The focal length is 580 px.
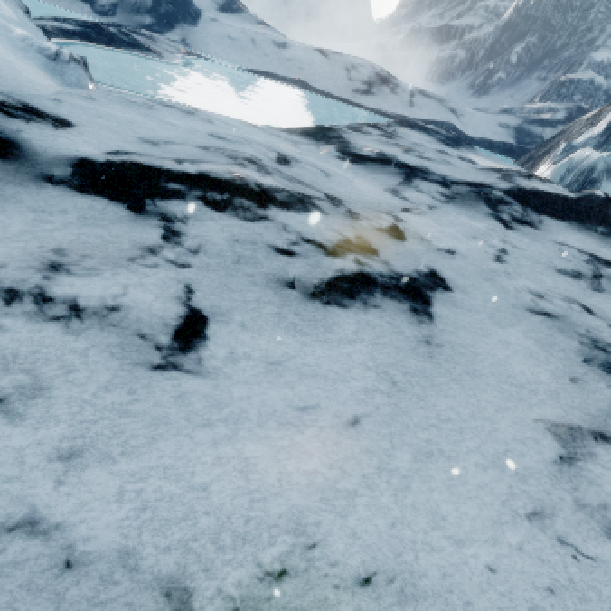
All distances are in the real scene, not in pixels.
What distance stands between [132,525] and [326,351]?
8.15ft

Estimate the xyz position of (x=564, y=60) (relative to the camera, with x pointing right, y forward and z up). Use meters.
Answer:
(27.00, 59.50, 25.26)

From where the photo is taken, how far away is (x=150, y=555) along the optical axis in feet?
8.99

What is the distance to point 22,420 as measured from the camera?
3289 mm

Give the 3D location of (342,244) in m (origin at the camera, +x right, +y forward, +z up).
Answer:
(0.48, 7.16, 0.73)

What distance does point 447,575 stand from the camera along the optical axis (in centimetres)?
310

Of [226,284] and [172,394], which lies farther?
[226,284]

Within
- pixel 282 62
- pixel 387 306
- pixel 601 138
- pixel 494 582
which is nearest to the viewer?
pixel 494 582

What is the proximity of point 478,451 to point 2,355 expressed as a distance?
3.36 metres

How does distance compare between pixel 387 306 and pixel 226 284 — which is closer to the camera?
pixel 226 284

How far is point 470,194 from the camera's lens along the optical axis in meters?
13.1

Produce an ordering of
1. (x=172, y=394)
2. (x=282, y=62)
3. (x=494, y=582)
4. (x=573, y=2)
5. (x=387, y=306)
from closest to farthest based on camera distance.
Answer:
(x=494, y=582) < (x=172, y=394) < (x=387, y=306) < (x=282, y=62) < (x=573, y=2)

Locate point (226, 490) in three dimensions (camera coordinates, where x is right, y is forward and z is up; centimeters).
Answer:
(-43, 323, -105)

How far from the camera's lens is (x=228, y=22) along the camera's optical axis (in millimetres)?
44066

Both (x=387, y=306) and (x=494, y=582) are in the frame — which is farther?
(x=387, y=306)

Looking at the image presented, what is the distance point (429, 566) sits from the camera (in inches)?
123

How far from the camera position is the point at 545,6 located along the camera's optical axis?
210 feet

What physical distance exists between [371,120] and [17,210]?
106ft

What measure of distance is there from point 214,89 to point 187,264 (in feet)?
71.5

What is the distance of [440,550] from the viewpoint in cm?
326

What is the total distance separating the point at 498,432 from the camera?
465cm

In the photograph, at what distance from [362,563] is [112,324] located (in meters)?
2.46

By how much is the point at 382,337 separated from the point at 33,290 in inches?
120
